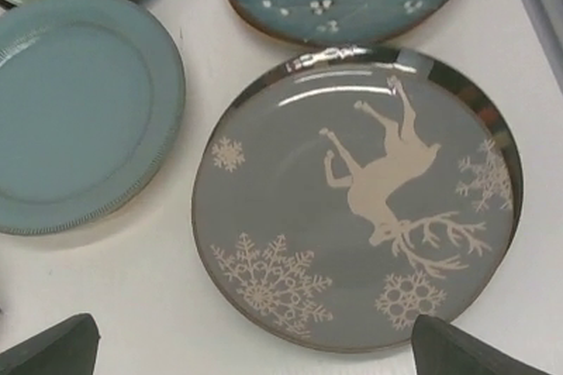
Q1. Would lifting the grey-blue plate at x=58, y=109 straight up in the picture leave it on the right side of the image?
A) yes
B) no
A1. B) no

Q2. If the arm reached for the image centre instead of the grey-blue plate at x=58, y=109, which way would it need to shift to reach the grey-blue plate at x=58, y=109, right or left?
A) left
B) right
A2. A) left

